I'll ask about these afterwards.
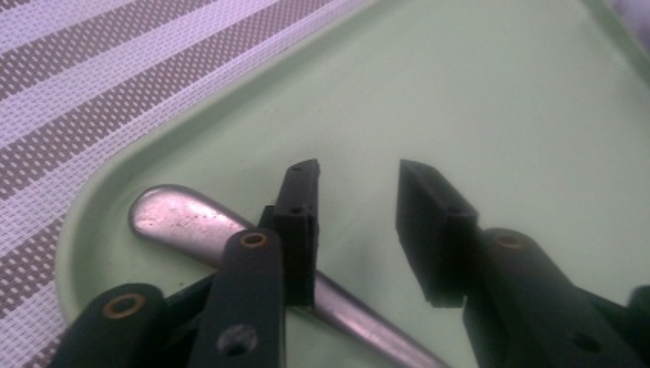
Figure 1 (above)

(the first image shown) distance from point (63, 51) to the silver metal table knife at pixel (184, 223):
6.4 cm
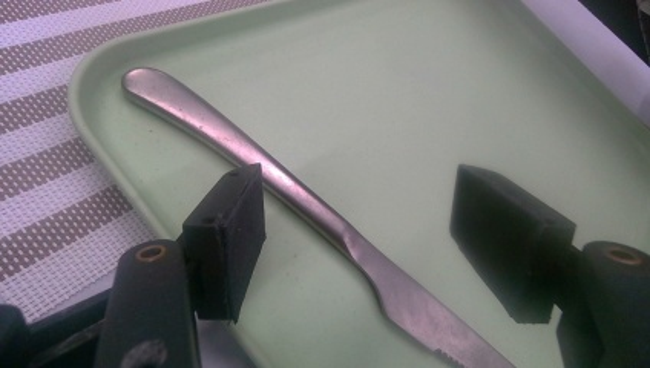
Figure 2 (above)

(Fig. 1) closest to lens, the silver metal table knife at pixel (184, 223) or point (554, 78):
the silver metal table knife at pixel (184, 223)
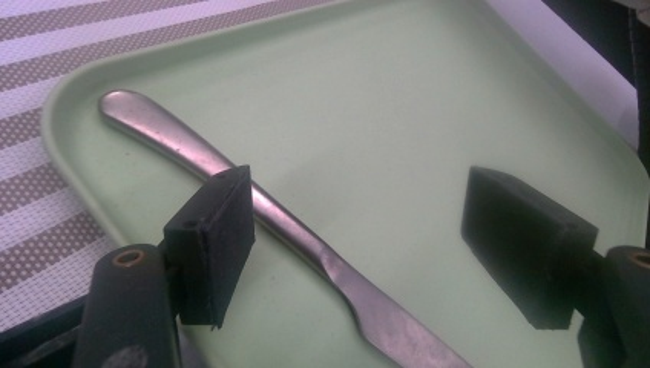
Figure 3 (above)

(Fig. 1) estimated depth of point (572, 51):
23.4 cm
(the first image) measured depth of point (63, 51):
9.8 cm
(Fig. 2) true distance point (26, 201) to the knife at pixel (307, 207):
9.4 cm
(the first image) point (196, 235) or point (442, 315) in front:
point (196, 235)
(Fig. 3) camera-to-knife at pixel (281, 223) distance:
13.6 cm
